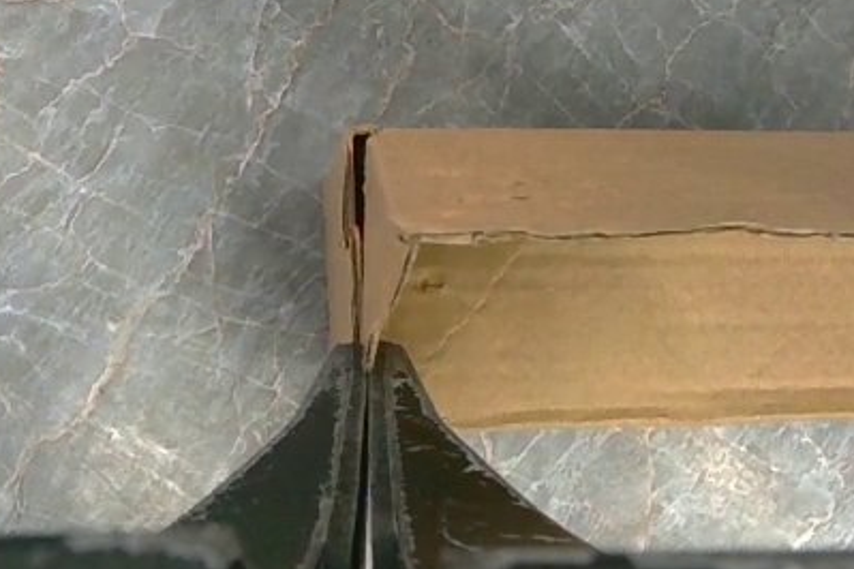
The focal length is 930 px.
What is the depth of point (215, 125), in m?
0.24
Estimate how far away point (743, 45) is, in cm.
25.9
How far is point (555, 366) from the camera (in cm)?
15.7
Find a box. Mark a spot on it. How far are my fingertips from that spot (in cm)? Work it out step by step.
Where the fingertips would meet: at (368, 366), depth: about 14.9 cm
Box: at (829, 296), depth: about 15.7 cm
Ahead = object depth - fingertip depth = 15.7 - 14.9 = 0.8 cm
Right of the fingertips: about 7.9 cm
Down from the fingertips: about -1.1 cm
Total distance = sqrt(ahead^2 + right^2 + down^2) = sqrt(0.8^2 + 7.9^2 + (-1.1)^2) = 8.0 cm
